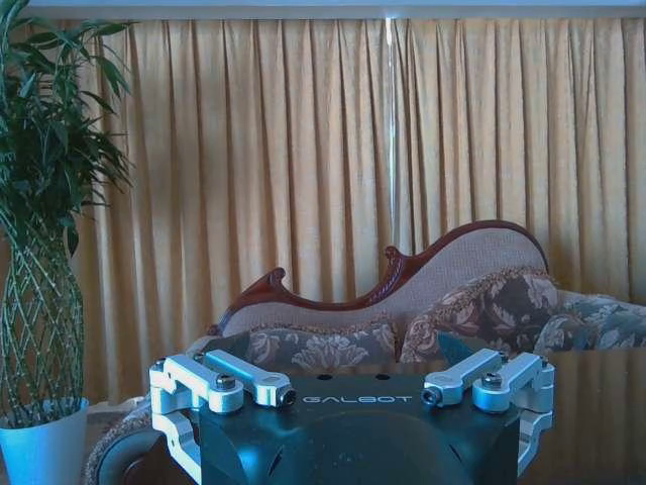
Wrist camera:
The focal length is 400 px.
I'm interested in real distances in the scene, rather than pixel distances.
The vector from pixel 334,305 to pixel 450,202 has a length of 1.12 m.
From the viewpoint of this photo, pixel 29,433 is 1.57 m away.
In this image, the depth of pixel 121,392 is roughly 2.37 m.
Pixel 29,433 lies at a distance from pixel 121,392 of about 0.81 m.
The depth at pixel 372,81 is 2.42 m.
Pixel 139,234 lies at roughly 2.34 m from the camera.
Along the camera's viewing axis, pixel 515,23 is 2.51 m out.
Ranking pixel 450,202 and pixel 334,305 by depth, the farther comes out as pixel 450,202.
